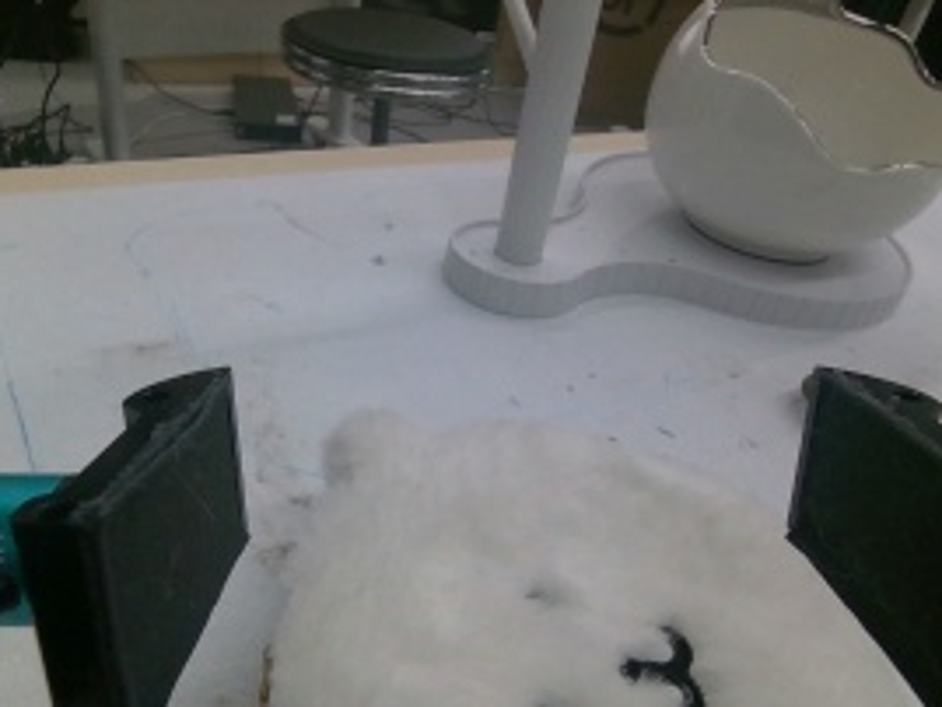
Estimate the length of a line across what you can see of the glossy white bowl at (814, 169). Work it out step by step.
Real size ≈ 12.8 cm
Opposite edges: (669, 44), (920, 211)
Apparent size = √((920 - 669)² + (211 - 44)²) = 301 px
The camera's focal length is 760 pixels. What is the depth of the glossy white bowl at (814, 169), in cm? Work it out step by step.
Depth = focal length × real size / apparent size = 760 × 12.8 / 301 = 32.3 cm
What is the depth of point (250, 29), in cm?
172.9
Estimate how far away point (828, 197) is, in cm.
30.6
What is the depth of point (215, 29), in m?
1.691
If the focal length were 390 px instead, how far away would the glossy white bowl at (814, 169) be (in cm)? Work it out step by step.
Depth = focal length × real size / apparent size = 390 × 12.8 / 301 = 16.6 cm
